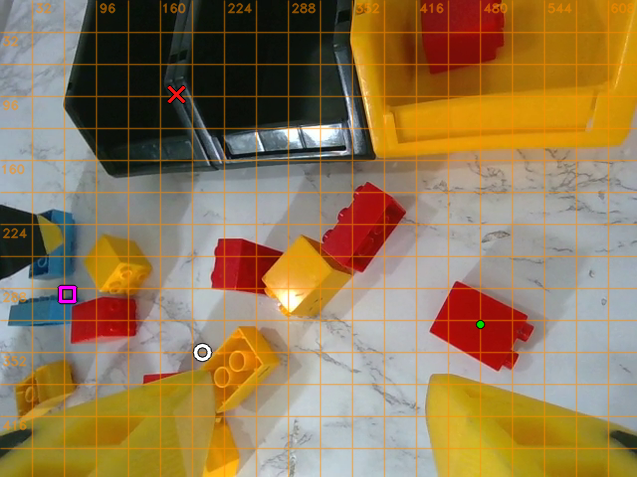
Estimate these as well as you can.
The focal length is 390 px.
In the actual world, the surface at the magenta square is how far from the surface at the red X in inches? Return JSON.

{"result_in": 9.8}

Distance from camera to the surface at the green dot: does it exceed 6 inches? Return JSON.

{"result": true}

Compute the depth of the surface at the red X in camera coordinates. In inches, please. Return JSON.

{"result_in": 9.9}

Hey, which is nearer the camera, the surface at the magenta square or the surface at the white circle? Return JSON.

{"result": "surface at the white circle"}

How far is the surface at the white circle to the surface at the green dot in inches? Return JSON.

{"result_in": 7.8}

